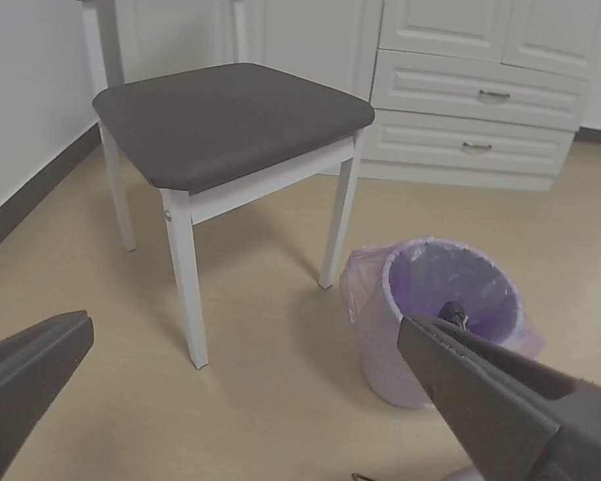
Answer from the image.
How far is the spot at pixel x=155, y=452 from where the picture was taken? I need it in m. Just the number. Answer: 0.505
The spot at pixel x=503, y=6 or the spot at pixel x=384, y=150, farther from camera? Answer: spot at pixel x=384, y=150
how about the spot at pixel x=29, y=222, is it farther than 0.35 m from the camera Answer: yes
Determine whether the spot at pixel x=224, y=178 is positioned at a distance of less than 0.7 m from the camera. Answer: yes
